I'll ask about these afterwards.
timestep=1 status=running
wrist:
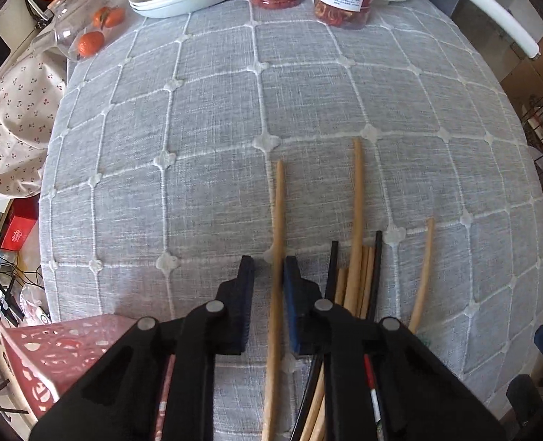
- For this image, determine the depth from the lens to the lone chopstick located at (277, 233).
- Approximately 12.5 centimetres.
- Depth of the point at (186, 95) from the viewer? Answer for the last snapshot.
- Approximately 14.3 centimetres.
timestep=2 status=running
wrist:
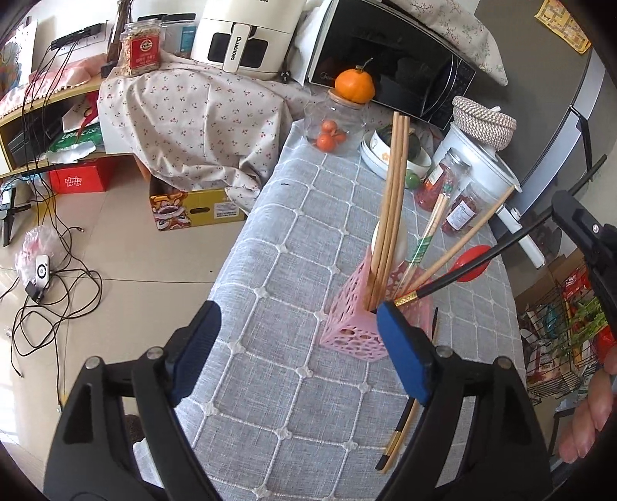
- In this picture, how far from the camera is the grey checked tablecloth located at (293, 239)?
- Approximately 31.6 centimetres.
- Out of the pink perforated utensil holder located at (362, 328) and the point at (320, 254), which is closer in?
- The pink perforated utensil holder located at (362, 328).
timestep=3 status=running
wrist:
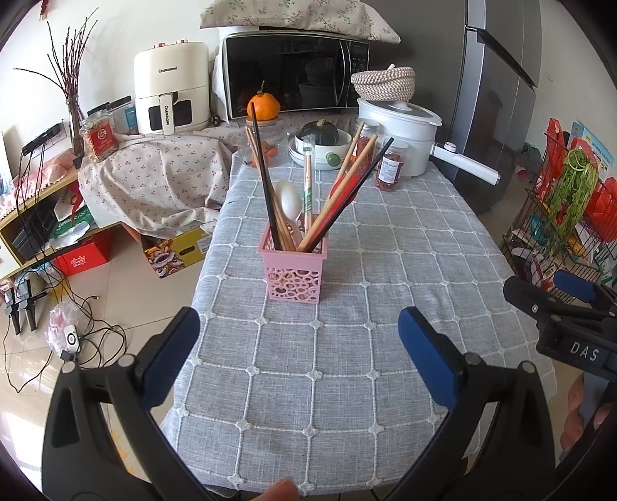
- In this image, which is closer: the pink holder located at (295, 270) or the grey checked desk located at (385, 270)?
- The pink holder.
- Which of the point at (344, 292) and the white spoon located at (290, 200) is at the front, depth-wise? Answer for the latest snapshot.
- The white spoon located at (290, 200).
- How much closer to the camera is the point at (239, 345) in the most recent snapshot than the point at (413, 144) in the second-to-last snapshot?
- 16.8 centimetres.
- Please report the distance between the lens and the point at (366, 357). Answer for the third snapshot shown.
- Approximately 25.7 centimetres.
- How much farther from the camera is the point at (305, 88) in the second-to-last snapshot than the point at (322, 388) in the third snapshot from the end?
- 38.3 centimetres.
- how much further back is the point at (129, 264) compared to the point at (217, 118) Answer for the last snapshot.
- Approximately 11.8 centimetres.
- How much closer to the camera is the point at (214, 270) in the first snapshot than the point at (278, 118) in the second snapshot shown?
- 36.0 centimetres.
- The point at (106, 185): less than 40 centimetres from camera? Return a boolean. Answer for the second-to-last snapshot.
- False
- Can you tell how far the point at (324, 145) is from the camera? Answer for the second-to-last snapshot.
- Approximately 46.5 centimetres.
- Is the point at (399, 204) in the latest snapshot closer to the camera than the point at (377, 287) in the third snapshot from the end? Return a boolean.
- False
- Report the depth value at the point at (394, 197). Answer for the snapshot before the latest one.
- Approximately 16.8 centimetres.
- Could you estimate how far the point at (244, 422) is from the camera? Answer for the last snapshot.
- Approximately 19.5 centimetres.
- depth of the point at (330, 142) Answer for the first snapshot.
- Approximately 13.3 centimetres.
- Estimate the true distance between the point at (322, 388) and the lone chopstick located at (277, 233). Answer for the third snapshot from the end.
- Approximately 10.2 centimetres.
